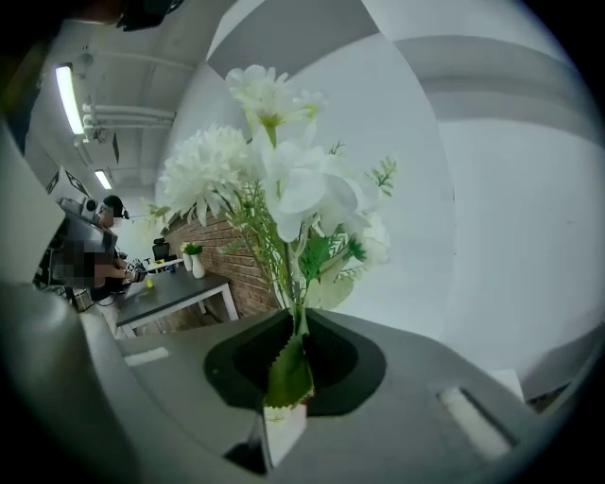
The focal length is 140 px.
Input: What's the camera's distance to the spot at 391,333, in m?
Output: Around 0.059 meters.
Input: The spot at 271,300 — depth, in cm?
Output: About 76.2 centimeters.
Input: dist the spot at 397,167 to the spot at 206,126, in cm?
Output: I'd say 98.9 centimeters.
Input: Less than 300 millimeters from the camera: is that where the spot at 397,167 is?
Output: yes
